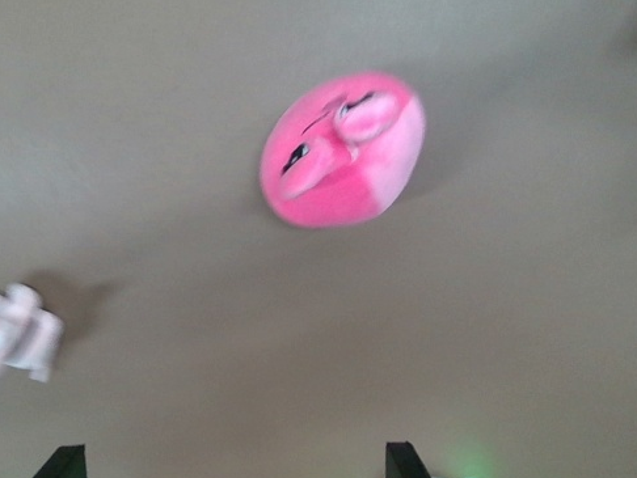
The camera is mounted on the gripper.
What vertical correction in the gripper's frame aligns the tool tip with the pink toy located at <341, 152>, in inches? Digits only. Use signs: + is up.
+5.1

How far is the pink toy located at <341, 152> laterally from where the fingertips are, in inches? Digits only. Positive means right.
+3.1

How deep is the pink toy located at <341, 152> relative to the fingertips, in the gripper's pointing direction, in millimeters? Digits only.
325

